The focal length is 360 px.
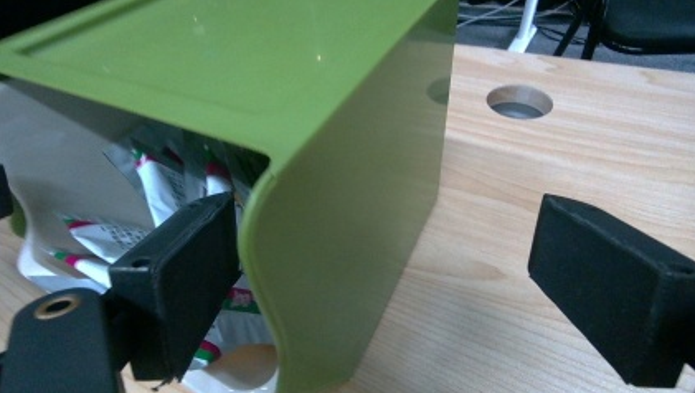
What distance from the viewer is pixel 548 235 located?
8.8cm

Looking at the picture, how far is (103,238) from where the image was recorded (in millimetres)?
144

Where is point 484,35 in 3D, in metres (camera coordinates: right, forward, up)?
(0.660, 1.719, 0.775)

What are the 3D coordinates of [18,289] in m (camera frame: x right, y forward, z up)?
(-0.195, 0.211, -0.055)

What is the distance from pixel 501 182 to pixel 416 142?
0.371 feet

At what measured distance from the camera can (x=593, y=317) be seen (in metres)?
0.076

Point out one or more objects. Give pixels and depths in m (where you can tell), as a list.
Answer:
- packets (165, 215)
- green side wall (354, 238): 0.113 m

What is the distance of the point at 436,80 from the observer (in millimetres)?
144

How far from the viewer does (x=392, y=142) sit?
0.118 meters

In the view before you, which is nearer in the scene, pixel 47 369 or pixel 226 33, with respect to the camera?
pixel 47 369

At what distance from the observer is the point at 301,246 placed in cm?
8.4

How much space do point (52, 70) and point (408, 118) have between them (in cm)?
11.4

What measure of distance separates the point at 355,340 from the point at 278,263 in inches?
3.42

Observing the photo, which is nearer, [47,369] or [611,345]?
[47,369]

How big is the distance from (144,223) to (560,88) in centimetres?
32.1

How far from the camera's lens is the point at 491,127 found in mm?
271

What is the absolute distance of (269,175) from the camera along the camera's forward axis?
6.7 cm

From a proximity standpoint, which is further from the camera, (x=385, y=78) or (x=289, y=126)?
(x=385, y=78)
